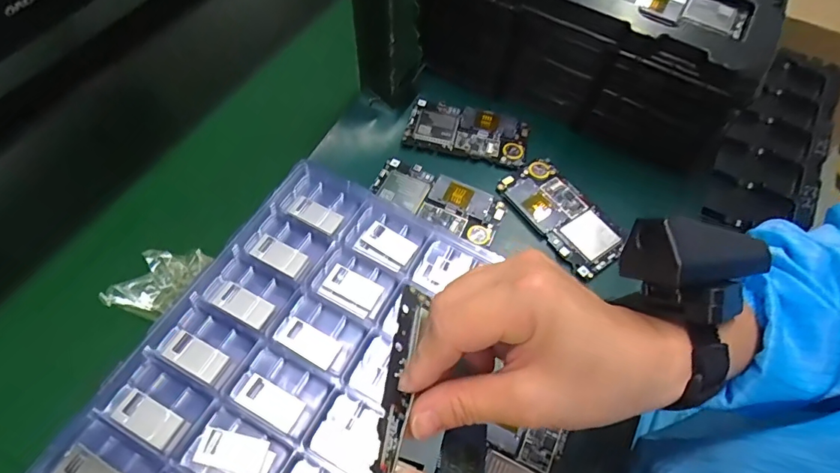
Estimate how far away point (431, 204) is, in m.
0.442
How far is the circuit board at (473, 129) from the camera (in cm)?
48.6
